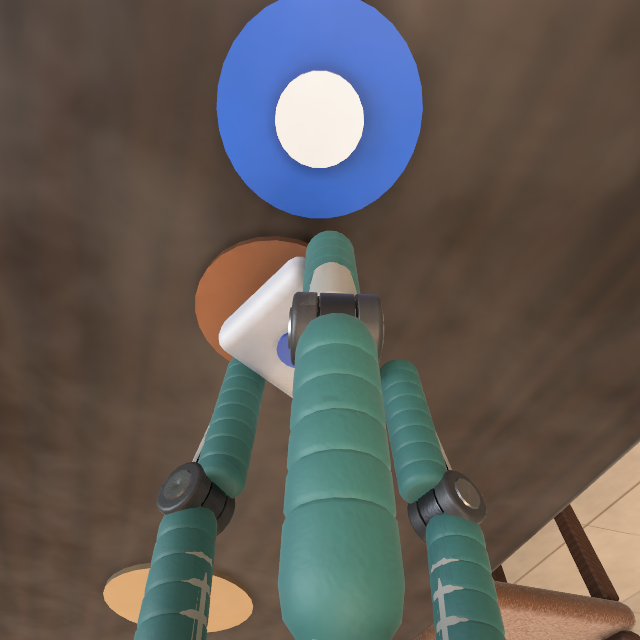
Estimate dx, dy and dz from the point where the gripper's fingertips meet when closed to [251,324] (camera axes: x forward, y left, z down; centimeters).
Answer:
(-0.6, 2.2, -1.0)

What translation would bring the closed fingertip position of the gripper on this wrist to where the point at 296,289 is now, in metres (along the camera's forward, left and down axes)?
(-0.013, 0.008, -0.020)

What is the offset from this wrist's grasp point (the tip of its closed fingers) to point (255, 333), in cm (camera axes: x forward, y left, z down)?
(-0.4, 2.1, -0.7)

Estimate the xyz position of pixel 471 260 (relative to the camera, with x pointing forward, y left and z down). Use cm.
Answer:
(16.9, -6.1, -2.4)

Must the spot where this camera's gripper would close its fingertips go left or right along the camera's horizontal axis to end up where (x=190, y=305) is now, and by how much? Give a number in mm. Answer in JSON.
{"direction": "left", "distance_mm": 58}

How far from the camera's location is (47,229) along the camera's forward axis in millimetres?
163

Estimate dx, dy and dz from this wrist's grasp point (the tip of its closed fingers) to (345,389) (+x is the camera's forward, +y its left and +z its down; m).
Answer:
(-0.073, -0.002, -0.002)

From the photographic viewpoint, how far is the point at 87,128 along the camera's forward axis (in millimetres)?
142

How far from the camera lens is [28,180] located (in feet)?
0.500

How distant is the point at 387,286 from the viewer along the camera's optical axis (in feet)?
0.579

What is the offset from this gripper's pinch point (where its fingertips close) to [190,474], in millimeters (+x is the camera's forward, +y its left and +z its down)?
(-25, 34, 28)

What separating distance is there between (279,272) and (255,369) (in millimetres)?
34

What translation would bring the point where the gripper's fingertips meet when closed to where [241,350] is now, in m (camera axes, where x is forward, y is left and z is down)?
(-0.001, 0.026, -0.002)

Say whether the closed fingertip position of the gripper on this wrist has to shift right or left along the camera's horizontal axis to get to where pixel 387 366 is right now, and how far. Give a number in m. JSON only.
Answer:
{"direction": "right", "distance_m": 0.022}

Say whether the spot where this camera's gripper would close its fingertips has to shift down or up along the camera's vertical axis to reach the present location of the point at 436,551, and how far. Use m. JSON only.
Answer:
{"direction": "down", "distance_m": 0.042}

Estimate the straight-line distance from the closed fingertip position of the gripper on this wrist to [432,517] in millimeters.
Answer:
53

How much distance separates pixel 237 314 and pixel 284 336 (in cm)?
1.6

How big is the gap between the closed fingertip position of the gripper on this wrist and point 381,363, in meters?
0.076

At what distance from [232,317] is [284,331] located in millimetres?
18

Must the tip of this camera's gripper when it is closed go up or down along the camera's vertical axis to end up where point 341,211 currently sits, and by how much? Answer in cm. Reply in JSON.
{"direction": "up", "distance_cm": 5.1}
